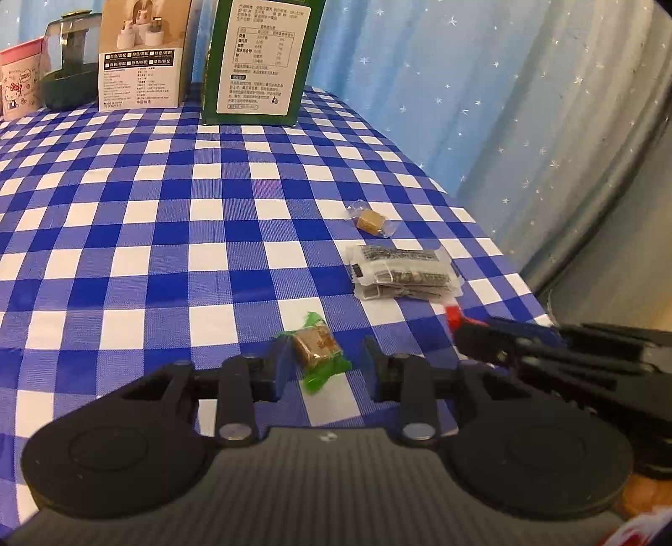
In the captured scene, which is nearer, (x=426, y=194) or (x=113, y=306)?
(x=113, y=306)

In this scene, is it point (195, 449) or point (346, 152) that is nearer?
point (195, 449)

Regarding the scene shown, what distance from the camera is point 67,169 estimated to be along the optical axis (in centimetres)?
22.8

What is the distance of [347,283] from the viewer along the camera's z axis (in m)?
0.225

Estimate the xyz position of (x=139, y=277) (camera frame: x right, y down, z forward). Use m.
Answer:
(-0.123, 0.008, 0.179)

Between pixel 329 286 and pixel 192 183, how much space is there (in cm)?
15.7

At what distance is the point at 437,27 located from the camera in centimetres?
53.5

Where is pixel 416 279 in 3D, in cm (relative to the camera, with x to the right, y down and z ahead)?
(6.2, 0.9, 21.4)

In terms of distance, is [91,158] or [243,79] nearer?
[91,158]

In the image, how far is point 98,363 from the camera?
0.436 feet

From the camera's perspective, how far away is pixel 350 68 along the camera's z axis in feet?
2.063

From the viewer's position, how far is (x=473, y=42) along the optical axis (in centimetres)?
55.4

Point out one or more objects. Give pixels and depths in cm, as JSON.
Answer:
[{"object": "green box", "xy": [256, 63], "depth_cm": 31.6}, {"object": "beige box", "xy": [143, 55], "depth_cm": 30.7}]

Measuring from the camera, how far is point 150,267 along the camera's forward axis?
0.615ft

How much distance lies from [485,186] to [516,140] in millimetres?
180

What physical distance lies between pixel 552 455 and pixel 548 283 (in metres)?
1.283

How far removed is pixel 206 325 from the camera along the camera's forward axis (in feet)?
0.564

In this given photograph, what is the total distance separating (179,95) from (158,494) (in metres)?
0.482
